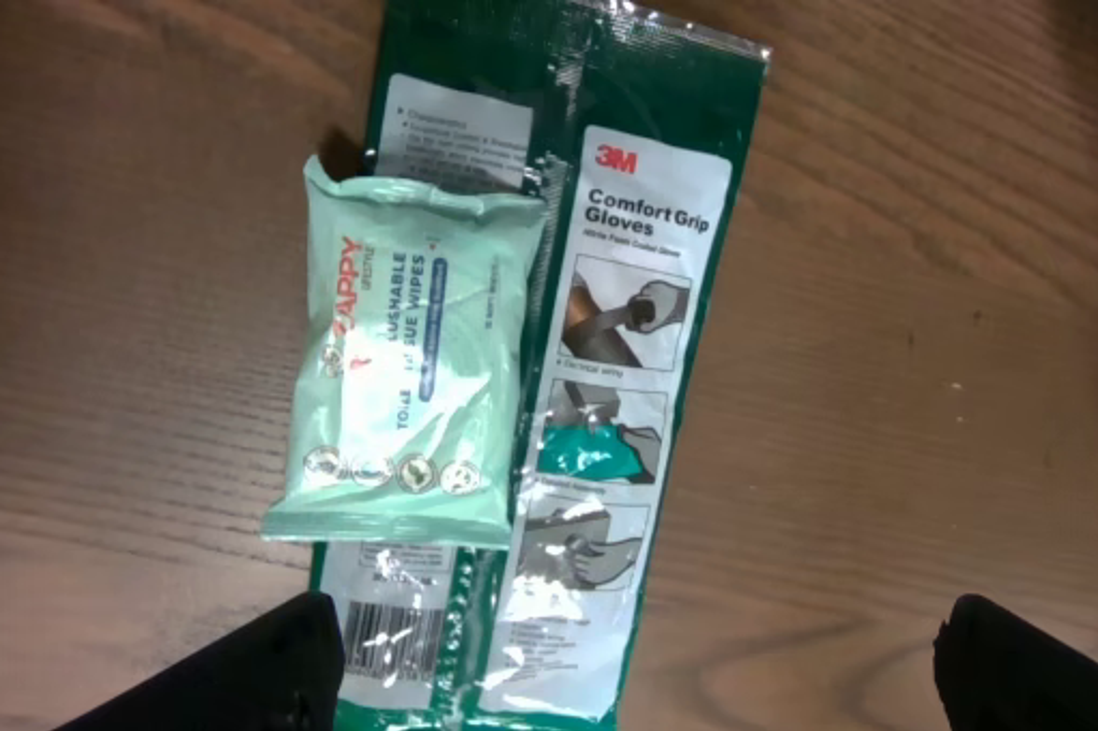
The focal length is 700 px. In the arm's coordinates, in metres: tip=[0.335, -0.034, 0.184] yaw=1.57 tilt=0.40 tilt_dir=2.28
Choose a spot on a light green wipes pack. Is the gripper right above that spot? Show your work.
Light green wipes pack: pixel (422, 250)
Where the gripper would land: (495, 396)
Offset right in the picture ≈ -0.022 m
Offset up in the picture ≈ 0.050 m
Picture right, in the arm's axes = (cos(yaw), sin(yaw)) = (cos(1.57), sin(1.57)) = (0.001, 1.000)
Picture up, in the arm's axes = (-sin(yaw), cos(yaw)) = (-1.000, 0.001)
Move = offset right · picture right + offset up · picture up = -0.022 · (0.001, 1.000) + 0.050 · (-1.000, 0.001) = (-0.050, -0.022) m
Target = tip + move = (0.335, -0.034) + (-0.050, -0.022) = (0.285, -0.056) m
Length of the move = √((-0.050)² + (-0.022)²) = 0.055 m
Lined up (within 0.02 m)? 0.055 ≥ 0.02, so no
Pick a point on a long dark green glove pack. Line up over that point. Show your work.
Long dark green glove pack: pixel (574, 104)
Where the gripper would land: (495, 396)
Offset right in the picture ≈ 0.033 m
Offset up in the picture ≈ 0.101 m
Picture right, in the arm's axes = (cos(yaw), sin(yaw)) = (cos(1.57), sin(1.57)) = (0.001, 1.000)
Picture up, in the arm's axes = (-sin(yaw), cos(yaw)) = (-1.000, 0.001)
Move = offset right · picture right + offset up · picture up = 0.033 · (0.001, 1.000) + 0.101 · (-1.000, 0.001) = (-0.101, 0.033) m
Target = tip + move = (0.335, -0.034) + (-0.101, 0.033) = (0.234, -0.001) m
Length of the move = √((-0.101)² + 0.033²) = 0.106 m
Lined up already (within 0.02 m)? 0.106 ≥ 0.02, so no
